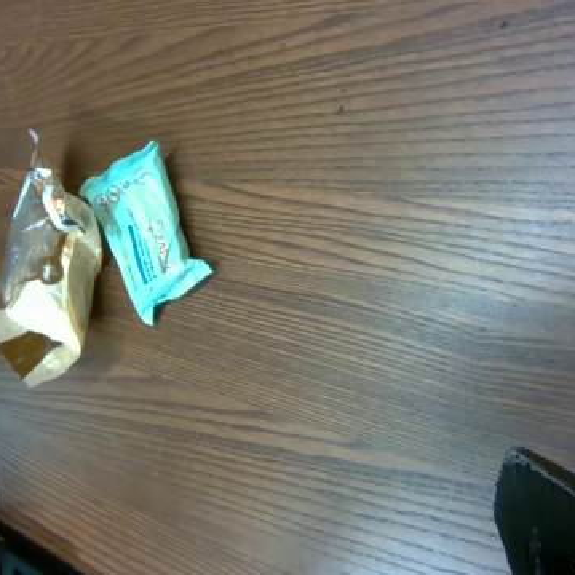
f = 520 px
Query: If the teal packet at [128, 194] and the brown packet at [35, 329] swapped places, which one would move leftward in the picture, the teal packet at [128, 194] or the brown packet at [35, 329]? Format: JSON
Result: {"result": "the teal packet"}
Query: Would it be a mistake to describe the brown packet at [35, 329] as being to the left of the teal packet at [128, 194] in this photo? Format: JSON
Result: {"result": "no"}
